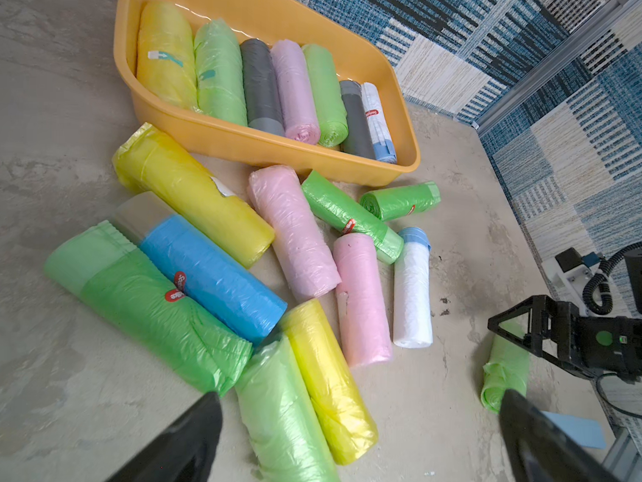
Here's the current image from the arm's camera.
**Question:** If the robot pushed the white roll @ x=411, y=280 sideways toward the grey roll @ x=264, y=112, would it push to the left or right, as seen by the camera?
**Answer:** Left.

**Question:** Which way would a fan aimed from the white roll @ x=411, y=280 at the grey roll @ x=264, y=112 push the air, left or right as seen by the camera?
**Answer:** Left.

